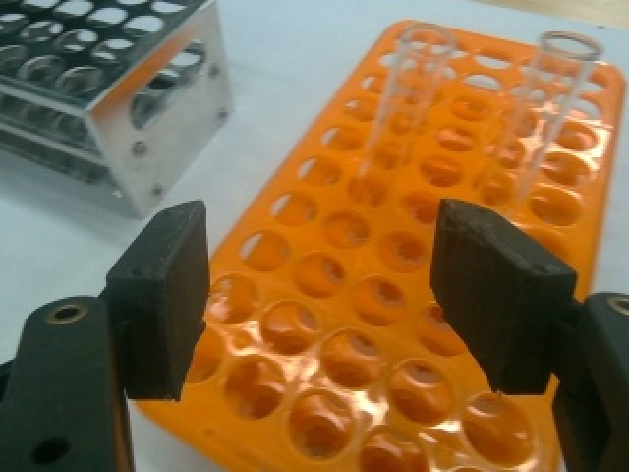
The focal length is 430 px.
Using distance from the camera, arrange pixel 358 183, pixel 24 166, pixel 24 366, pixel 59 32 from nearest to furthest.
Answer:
pixel 24 366, pixel 358 183, pixel 59 32, pixel 24 166

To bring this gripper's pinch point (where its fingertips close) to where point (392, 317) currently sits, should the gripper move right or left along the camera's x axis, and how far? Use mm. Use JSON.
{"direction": "right", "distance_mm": 23}

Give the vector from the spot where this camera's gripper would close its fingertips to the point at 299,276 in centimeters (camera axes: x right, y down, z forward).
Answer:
(-0.8, 0.8, 4.0)

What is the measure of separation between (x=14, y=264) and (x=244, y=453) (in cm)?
17.1

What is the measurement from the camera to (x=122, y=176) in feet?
0.665

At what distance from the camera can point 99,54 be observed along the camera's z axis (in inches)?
7.59

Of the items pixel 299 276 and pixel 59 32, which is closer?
pixel 299 276

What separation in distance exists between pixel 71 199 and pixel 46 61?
0.078m

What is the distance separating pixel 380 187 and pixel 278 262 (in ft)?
0.173

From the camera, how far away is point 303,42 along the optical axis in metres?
0.326

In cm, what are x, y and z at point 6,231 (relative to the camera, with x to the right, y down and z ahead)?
(-16.9, -0.3, 22.4)

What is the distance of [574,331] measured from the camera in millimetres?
72

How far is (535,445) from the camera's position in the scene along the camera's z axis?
0.121 metres

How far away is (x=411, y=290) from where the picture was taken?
149 millimetres

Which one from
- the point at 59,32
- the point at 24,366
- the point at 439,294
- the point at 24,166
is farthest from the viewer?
the point at 24,166

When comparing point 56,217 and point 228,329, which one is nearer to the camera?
point 228,329

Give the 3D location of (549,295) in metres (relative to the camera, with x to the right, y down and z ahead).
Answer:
(0.039, 0.010, 0.073)

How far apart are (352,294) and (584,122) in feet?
0.451

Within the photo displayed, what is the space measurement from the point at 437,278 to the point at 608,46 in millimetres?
314

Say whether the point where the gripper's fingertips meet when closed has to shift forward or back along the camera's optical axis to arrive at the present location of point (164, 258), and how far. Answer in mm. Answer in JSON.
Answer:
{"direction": "back", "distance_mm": 38}

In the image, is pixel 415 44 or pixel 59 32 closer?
pixel 59 32

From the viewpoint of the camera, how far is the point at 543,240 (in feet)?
0.528

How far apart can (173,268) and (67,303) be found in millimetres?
18

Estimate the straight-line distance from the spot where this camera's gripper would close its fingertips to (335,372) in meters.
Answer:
0.042

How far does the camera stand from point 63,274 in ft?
0.684

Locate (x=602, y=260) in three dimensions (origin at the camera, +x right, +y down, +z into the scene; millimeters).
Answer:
(139, 12, 214)

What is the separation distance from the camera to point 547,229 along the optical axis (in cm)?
16.2
